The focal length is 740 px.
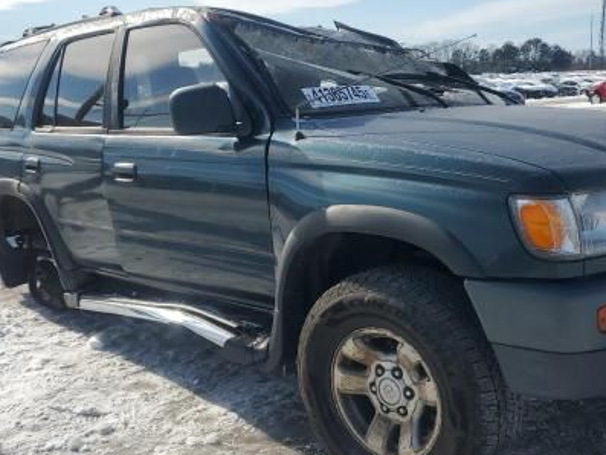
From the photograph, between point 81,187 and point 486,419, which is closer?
point 486,419

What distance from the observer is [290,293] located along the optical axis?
9.81 ft

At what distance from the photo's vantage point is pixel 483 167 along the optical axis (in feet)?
7.79

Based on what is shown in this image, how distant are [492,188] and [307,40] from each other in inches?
66.7

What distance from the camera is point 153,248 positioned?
3.73 m

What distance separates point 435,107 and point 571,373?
169cm

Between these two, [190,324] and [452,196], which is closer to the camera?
[452,196]

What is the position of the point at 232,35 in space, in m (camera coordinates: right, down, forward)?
(-0.31, -0.86, 3.41)

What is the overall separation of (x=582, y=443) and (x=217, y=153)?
198cm

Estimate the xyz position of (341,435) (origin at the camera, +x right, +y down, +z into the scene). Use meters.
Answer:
(0.15, 0.81, 2.86)

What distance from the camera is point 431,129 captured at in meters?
2.84

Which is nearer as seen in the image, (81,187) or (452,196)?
(452,196)

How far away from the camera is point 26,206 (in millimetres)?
5020

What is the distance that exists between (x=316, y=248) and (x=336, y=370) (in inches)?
19.0

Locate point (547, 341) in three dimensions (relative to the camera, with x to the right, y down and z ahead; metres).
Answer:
(0.75, 0.35, 2.22)

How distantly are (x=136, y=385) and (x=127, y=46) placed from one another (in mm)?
1766

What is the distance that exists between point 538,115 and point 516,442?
1434 mm

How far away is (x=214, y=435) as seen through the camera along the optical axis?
11.0ft

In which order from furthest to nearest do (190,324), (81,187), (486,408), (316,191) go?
(81,187)
(190,324)
(316,191)
(486,408)

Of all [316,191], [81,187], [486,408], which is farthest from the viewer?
[81,187]

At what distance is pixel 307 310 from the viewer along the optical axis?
308 cm

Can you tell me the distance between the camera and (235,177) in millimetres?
3183

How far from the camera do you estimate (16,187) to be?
4.76 m
